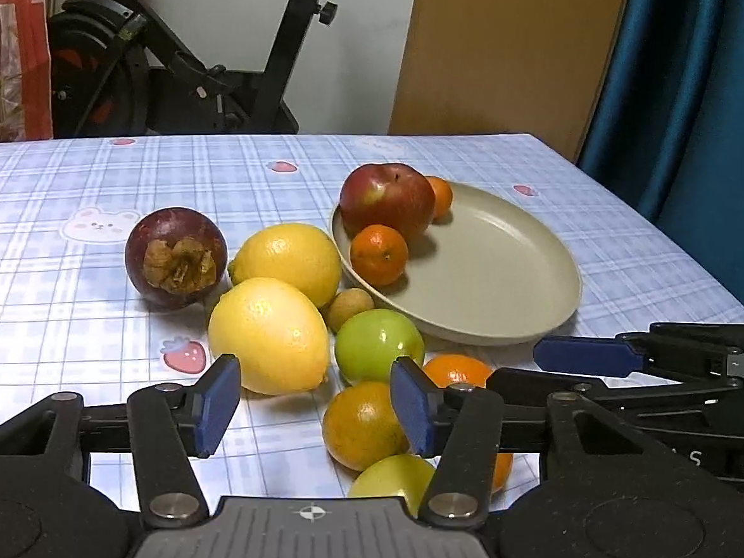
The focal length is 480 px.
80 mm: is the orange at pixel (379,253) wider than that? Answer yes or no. No.
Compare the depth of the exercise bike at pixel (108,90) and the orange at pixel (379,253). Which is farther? exercise bike
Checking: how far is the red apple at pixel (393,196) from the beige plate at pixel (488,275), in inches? 3.9
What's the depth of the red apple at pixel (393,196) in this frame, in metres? 0.319
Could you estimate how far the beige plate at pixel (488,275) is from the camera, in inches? 13.5
